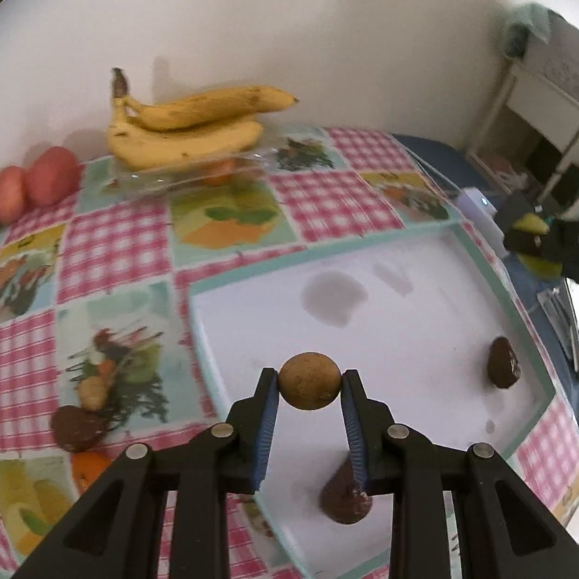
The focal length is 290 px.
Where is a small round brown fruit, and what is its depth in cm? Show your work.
Pixel: (310, 376)
Edge pixels: (278, 381), (341, 381)
Size in pixels = 341 - 278 = 63 px
Actual size: about 2.5 cm
Depth = focal length * actual size / size in pixels = 290 * 2.5 / 63 = 11.5 cm
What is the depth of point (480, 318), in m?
0.254
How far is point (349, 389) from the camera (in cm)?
10.0
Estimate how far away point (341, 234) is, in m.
0.267
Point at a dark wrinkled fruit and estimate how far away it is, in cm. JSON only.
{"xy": [504, 371], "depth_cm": 19.9}
